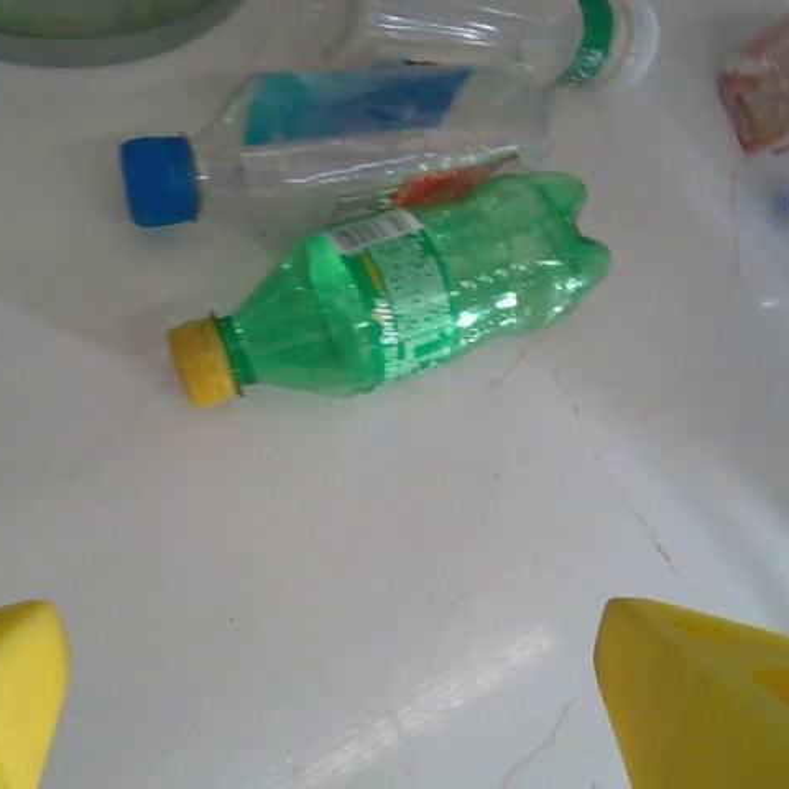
(1) If the image were rotated 180 degrees in its own plane, which side of the green bottle at column 378, row 299 would the yellow cap at column 199, row 354 be on, right or left?
Solution: right
(2) If this photo were printed on thin paper and viewed through the back against a light, would the yellow cap at column 199, row 354 appear to the left or right of the green bottle at column 378, row 299?
Solution: right
(3) Using the usual image convention with the origin at the top-left corner, which has a smaller row index: the Fiji bottle at column 309, row 152 or the yellow cap at column 199, row 354?
Solution: the Fiji bottle
